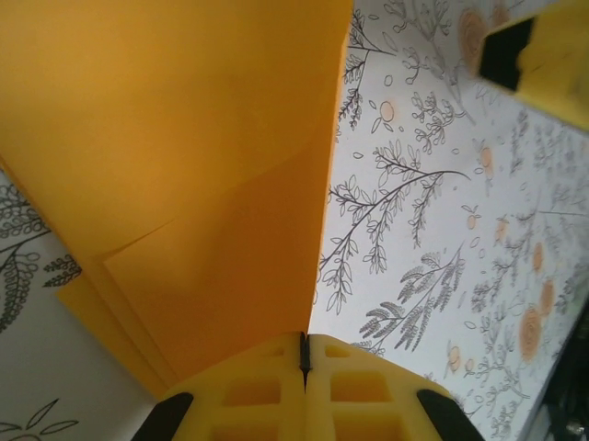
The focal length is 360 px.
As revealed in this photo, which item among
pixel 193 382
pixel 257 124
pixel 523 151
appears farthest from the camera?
pixel 523 151

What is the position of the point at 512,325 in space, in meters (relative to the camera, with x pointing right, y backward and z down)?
(0.143, -0.237, 0.070)

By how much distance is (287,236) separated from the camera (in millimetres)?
121

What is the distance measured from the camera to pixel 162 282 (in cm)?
9.7

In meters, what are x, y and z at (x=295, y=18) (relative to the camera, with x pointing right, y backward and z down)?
(-0.001, -0.121, -0.069)

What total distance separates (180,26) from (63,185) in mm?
52

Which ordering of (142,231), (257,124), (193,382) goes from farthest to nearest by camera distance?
1. (257,124)
2. (142,231)
3. (193,382)

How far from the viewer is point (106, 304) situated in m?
0.09

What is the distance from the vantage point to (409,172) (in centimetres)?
16.6

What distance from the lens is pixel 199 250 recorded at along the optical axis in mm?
103

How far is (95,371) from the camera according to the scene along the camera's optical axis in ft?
0.28

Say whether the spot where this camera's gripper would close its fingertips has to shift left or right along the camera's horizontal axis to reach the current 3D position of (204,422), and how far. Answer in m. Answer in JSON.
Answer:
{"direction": "left", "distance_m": 0.016}

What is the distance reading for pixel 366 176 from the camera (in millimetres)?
147

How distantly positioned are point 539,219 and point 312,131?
0.23 m

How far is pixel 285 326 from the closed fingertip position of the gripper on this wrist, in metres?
0.03

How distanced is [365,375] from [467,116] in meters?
0.18

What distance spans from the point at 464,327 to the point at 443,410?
0.522 ft

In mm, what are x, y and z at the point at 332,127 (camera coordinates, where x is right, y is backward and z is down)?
(13, -133, -35)

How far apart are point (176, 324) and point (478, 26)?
225mm

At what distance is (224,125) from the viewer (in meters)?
0.11

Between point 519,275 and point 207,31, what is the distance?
0.25 metres

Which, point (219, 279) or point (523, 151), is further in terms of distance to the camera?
point (523, 151)

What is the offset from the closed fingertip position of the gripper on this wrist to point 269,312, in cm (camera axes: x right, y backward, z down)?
(-1.1, -2.4, -0.4)

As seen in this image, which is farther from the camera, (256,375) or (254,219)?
(254,219)

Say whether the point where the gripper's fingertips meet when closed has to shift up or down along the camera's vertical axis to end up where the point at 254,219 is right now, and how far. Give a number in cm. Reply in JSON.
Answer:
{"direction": "up", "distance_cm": 3.5}

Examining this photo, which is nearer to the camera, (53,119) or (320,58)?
(53,119)

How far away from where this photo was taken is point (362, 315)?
146mm
